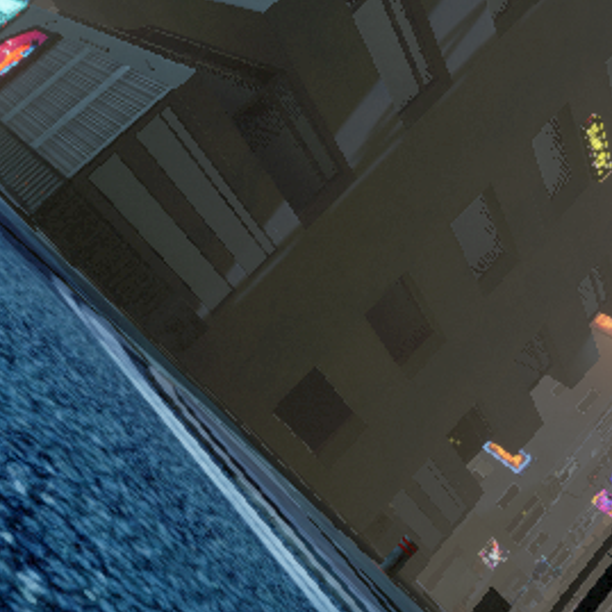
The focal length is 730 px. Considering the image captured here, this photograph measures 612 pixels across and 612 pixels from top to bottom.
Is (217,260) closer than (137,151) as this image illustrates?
No

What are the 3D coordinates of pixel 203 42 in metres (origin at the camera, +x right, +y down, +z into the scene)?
(-2.16, -5.67, 15.28)

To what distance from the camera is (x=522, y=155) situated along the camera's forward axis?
1742 cm

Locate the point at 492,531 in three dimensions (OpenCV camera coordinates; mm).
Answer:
(8781, 10394, 34454)

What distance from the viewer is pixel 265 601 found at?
89.4 inches

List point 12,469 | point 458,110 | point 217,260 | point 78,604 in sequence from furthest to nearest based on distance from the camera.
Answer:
point 458,110 → point 217,260 → point 12,469 → point 78,604

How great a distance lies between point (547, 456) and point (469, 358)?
1694cm

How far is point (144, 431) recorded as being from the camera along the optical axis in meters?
3.11

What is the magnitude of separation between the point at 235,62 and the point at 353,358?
7.08 m

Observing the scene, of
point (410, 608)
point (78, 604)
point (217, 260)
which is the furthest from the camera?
point (217, 260)

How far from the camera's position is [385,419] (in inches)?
735

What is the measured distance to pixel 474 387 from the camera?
20.5 meters

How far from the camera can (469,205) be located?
18.0m

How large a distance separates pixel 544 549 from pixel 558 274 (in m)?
22.3

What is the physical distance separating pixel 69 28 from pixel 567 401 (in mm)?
28591

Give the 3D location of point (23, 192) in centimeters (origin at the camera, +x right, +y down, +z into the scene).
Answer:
(-448, -186, 1169)

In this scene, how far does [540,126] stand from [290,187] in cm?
702

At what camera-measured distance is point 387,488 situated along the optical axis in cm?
2004

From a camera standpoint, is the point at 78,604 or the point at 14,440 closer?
the point at 78,604

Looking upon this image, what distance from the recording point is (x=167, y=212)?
12556 mm

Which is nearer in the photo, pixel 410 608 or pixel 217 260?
pixel 410 608

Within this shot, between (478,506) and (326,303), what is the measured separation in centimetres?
2222

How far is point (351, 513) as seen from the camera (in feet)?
64.1
